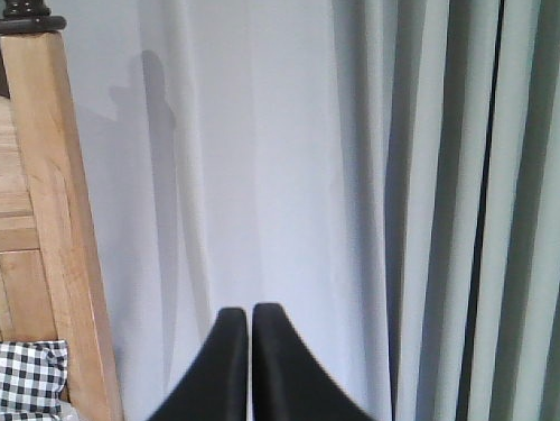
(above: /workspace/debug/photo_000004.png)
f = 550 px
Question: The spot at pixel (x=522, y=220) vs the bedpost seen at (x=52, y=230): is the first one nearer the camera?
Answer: no

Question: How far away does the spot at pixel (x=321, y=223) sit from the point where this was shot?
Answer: 90.2 centimeters

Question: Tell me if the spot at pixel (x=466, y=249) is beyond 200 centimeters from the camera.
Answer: no

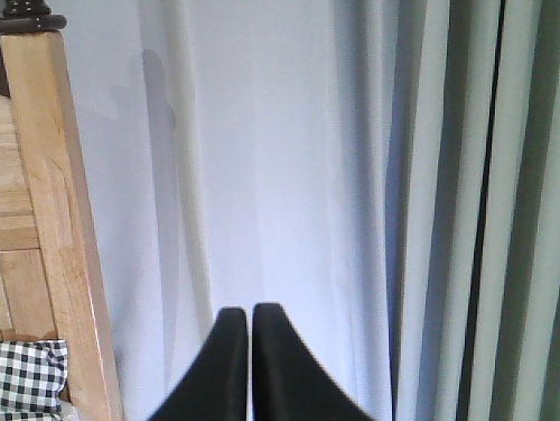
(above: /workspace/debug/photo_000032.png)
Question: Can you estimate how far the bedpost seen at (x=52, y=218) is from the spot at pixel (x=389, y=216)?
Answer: 57.8 centimeters

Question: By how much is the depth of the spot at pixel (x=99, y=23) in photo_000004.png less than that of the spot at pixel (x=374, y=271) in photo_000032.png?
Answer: 21.2 centimeters

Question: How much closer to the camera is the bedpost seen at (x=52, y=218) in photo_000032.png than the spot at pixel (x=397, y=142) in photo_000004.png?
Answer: 23.6 centimeters

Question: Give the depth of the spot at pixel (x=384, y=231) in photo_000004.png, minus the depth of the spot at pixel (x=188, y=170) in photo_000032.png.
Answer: 19.7 centimeters

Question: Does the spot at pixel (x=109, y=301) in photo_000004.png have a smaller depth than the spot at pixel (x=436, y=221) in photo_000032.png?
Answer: yes

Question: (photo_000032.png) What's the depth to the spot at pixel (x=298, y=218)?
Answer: 90.0 centimeters

